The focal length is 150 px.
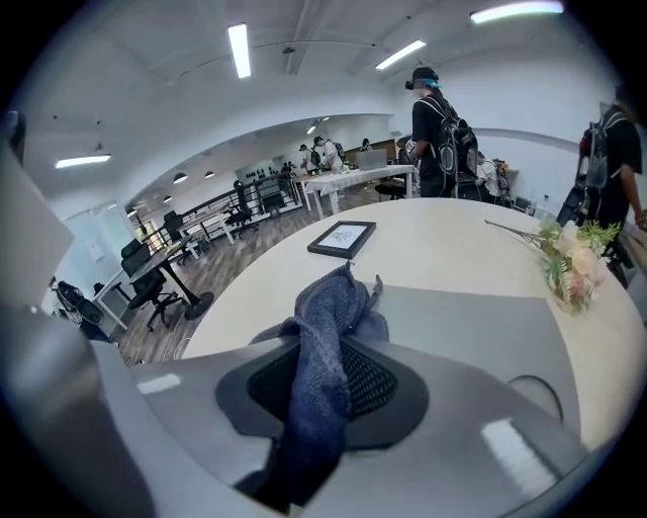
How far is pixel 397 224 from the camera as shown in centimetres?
37.6

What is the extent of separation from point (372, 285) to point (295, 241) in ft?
0.86

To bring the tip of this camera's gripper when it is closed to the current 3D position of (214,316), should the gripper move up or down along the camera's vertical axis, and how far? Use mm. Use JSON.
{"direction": "down", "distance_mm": 54}

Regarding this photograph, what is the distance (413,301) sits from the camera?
180mm

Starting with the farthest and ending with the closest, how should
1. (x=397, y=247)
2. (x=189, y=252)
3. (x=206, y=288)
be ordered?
(x=189, y=252) → (x=206, y=288) → (x=397, y=247)

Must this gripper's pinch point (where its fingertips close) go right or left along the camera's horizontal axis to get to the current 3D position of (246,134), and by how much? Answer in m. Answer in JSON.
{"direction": "left", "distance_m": 1.715}

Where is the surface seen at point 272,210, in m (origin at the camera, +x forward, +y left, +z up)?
(3.491, 1.240, 1.142)

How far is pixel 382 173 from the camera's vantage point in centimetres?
155.7

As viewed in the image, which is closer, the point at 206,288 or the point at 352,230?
the point at 352,230

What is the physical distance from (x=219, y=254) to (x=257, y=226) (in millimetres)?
1111

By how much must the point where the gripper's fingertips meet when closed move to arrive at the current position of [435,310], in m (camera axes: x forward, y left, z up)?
(0.055, -0.148, -0.013)

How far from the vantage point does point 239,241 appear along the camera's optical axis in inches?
110.18

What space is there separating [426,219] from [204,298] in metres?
2.04

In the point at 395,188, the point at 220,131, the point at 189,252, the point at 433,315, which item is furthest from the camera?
the point at 189,252

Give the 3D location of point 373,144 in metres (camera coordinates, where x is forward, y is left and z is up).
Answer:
(4.755, -1.859, 4.254)

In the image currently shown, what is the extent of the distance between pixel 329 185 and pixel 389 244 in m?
1.34

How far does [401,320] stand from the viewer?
16.4 cm

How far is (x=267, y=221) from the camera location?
3522 millimetres

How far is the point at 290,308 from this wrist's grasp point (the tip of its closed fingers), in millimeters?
124

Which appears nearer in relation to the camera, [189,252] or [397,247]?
[397,247]

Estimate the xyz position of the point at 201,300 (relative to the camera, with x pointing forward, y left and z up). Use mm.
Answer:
(1410, 1372, -482)

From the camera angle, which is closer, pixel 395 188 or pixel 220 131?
pixel 395 188

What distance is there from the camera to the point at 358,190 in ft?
13.40

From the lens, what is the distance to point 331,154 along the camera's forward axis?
3038 mm

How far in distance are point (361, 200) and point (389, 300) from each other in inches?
134.83

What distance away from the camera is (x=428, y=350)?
127 mm

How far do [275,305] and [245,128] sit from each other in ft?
13.36
